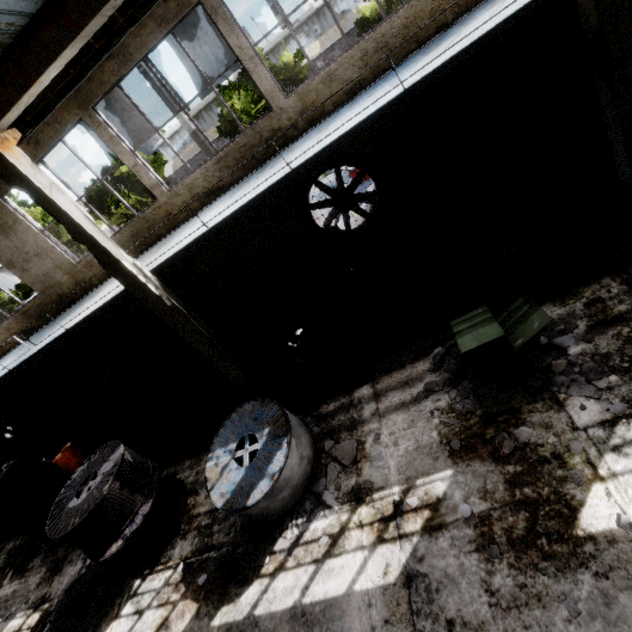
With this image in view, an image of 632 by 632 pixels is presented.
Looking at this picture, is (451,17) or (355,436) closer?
(355,436)

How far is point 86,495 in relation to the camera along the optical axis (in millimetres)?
8238

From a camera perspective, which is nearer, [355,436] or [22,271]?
[355,436]

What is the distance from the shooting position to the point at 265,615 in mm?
6125

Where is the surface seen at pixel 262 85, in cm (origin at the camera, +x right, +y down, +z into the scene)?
(-129, -554, 885)

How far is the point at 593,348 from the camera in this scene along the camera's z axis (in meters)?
5.91

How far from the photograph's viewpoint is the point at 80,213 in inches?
312

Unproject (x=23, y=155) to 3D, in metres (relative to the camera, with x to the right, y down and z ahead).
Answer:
(-5.77, -3.17, 7.30)

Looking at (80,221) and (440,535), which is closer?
(440,535)

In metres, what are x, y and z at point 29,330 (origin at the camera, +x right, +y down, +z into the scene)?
(-10.18, 0.47, 13.48)

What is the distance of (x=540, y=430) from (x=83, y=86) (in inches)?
465

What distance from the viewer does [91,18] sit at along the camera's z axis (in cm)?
567

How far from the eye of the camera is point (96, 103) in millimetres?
9145

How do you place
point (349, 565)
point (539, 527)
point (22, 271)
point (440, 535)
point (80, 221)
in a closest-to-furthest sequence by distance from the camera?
point (539, 527) < point (440, 535) < point (349, 565) < point (80, 221) < point (22, 271)

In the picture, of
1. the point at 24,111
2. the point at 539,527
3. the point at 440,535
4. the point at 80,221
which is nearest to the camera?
the point at 539,527

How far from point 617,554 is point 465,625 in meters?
1.85

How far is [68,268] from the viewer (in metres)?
11.9

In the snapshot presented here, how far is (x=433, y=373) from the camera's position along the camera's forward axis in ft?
24.2

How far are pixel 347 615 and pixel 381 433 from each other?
2693 mm

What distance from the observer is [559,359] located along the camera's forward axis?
20.0ft

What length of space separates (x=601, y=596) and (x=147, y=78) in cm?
1639

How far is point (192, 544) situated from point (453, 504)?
544 centimetres

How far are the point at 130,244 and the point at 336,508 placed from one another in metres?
9.37
